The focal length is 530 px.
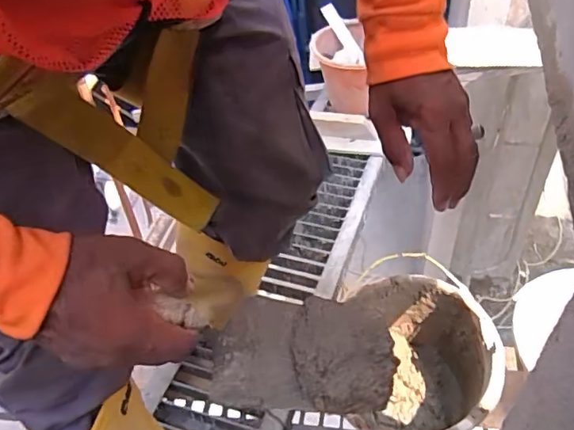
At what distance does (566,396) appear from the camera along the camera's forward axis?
18.03 inches

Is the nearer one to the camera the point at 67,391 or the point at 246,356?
the point at 246,356

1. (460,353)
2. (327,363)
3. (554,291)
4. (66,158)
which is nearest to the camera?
(327,363)

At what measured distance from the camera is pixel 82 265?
37.1cm

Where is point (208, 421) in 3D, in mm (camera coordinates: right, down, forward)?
(-135, 360, 962)

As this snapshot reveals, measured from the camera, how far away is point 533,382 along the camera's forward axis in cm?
56.5

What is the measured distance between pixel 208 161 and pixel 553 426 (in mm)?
455

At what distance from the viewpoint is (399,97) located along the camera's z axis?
0.451m

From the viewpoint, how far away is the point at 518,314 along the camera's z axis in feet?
2.682

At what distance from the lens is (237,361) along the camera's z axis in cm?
43.0

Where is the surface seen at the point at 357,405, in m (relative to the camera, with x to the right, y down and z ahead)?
(0.051, 0.137, 0.385)

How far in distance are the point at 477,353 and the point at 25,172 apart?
0.682 meters

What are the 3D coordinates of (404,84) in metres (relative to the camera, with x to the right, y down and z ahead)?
(0.103, -0.114, 0.450)

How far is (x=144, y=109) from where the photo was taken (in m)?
0.578

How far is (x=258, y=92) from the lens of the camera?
2.008ft

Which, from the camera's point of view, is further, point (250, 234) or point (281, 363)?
point (250, 234)

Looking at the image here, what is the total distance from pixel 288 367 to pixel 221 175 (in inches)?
11.42

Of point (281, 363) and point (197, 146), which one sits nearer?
point (281, 363)

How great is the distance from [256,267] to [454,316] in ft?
1.165

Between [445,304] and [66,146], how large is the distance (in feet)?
2.150

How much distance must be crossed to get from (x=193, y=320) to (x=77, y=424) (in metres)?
0.279

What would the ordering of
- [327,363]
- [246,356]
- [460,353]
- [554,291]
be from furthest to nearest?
[460,353] → [554,291] → [246,356] → [327,363]

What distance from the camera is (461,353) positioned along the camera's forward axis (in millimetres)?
901
